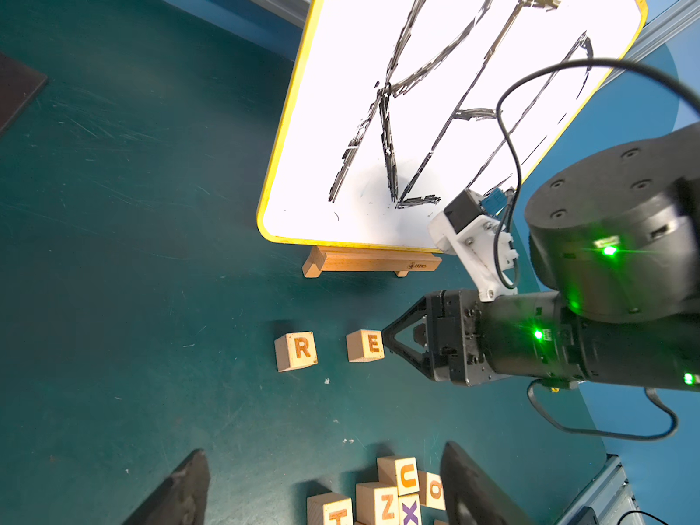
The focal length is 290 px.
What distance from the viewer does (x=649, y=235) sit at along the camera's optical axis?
0.128 m

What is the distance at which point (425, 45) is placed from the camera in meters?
0.226

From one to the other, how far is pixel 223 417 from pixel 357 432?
141 mm

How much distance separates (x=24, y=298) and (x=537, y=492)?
2.127 ft

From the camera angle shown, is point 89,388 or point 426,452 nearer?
point 89,388

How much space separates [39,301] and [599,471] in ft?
2.852

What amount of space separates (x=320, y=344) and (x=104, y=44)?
35.8 cm

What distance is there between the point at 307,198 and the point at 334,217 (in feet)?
0.122

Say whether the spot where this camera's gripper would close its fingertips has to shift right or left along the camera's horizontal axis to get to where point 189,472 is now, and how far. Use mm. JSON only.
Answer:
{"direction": "left", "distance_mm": 35}

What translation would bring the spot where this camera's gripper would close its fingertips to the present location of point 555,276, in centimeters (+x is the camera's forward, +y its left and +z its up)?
(7.1, -11.4, 4.9)

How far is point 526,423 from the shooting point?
0.492m

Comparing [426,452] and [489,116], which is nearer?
[489,116]

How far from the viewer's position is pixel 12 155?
0.208 m

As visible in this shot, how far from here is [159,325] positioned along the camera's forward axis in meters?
0.227

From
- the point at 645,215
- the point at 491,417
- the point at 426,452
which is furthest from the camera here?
the point at 491,417

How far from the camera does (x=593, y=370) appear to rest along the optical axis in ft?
0.590

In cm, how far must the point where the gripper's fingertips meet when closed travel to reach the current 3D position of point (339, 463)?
22.8

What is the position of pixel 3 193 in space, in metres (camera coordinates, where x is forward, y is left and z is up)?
(0.197, 0.256, 0.049)

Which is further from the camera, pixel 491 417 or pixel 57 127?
pixel 491 417

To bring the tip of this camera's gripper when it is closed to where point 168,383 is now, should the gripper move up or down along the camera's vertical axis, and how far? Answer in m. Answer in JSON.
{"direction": "down", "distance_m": 0.034}

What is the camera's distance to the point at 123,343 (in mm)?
209

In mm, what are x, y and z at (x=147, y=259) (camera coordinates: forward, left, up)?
(239, 176, 2)

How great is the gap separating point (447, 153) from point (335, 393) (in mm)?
254

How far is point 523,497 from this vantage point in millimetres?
427

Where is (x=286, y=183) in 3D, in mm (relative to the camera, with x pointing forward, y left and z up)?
(236, 52, 58)

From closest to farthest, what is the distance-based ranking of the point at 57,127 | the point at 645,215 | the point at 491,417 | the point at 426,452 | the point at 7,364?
the point at 645,215 → the point at 7,364 → the point at 57,127 → the point at 426,452 → the point at 491,417

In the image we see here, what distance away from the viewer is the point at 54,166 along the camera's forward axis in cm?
22.2
